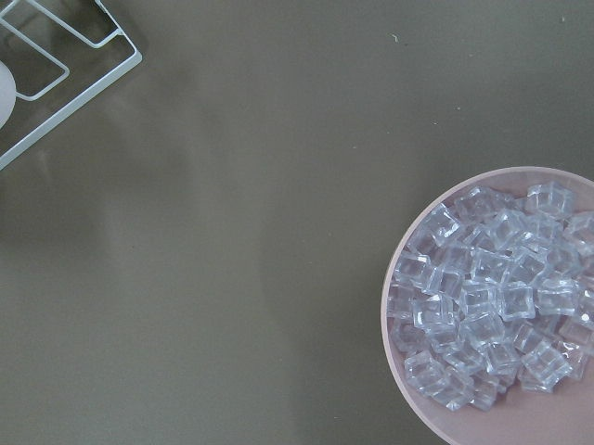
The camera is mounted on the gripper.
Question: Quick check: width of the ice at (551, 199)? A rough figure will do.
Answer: 0.03 m

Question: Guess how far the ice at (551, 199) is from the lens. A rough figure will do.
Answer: 0.31 m

